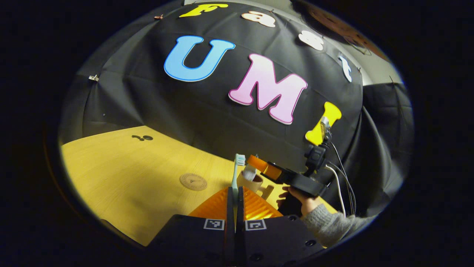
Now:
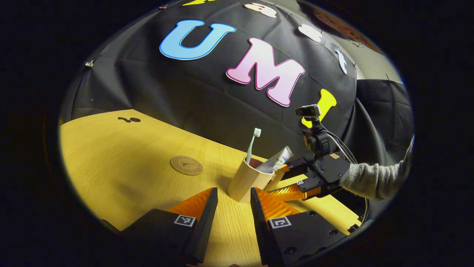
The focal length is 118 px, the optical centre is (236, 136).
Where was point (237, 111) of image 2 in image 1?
[241, 130]
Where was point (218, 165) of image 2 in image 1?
[222, 180]
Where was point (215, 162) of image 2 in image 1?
[220, 178]
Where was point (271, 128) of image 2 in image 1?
[275, 145]
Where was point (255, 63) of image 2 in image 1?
[256, 82]
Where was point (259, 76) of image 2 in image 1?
[261, 95]
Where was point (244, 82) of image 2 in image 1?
[247, 103]
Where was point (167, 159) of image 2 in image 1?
[177, 176]
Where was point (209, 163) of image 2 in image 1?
[214, 179]
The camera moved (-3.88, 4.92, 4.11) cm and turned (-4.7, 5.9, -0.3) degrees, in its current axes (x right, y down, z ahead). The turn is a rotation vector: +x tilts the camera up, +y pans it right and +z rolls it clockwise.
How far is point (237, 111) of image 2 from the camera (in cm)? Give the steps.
Same point in image 1: (241, 130)
Lens distortion: small
Corrected for the turn = (241, 130) rotated by (4.7, -5.9, 0.3) degrees = (229, 120)
Disparity in y = 120 - 111 = 9 px, too small to triangulate
Depth ~ 53.5 cm
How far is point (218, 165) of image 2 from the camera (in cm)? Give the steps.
Same point in image 1: (222, 180)
Lens distortion: too large to triangulate
Depth ~ 37.0 cm
